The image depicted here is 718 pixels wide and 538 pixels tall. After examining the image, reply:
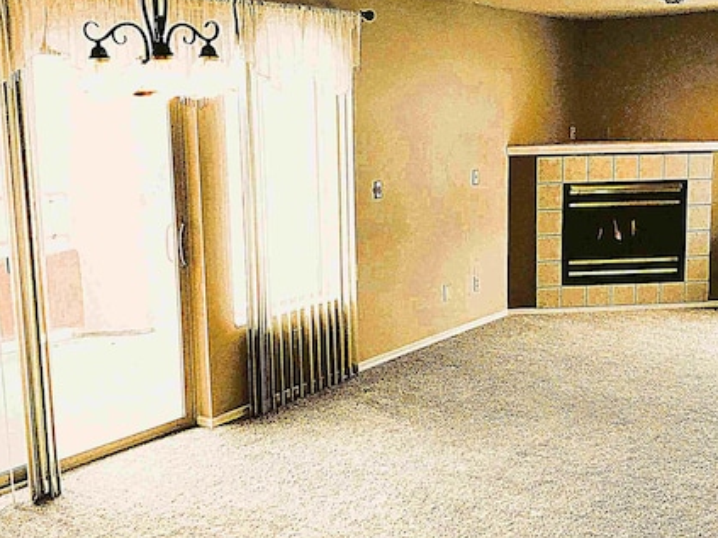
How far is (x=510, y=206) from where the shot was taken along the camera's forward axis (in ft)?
23.3

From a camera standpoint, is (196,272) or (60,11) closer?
(60,11)

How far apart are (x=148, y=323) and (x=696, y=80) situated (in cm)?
476

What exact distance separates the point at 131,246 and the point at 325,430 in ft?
7.15

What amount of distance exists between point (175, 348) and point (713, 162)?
470 cm

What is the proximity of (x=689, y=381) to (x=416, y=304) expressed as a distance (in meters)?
1.84

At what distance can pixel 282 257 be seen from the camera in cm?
498

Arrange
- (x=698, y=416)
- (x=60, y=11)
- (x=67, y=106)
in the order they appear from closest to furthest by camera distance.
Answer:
(x=60, y=11)
(x=698, y=416)
(x=67, y=106)

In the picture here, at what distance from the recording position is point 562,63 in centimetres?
758

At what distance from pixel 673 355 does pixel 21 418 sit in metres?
4.03

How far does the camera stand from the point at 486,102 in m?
6.64

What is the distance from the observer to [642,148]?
6.98 metres

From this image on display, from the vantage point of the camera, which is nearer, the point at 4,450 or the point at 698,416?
the point at 4,450

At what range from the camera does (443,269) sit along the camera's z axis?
6.34 metres

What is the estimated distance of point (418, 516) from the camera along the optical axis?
3585 mm

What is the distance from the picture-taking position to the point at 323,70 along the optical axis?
16.3 feet

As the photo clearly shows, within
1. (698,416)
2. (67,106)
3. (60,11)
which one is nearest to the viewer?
(60,11)

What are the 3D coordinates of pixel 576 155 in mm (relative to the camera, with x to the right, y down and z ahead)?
(1713, -897, 6969)

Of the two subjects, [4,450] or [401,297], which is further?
[401,297]

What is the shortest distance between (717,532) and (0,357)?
114 inches

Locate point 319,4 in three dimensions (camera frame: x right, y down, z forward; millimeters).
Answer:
(-222, -1509, 5052)

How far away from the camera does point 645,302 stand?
286 inches

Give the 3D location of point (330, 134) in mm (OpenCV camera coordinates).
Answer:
(-167, -779, 5156)
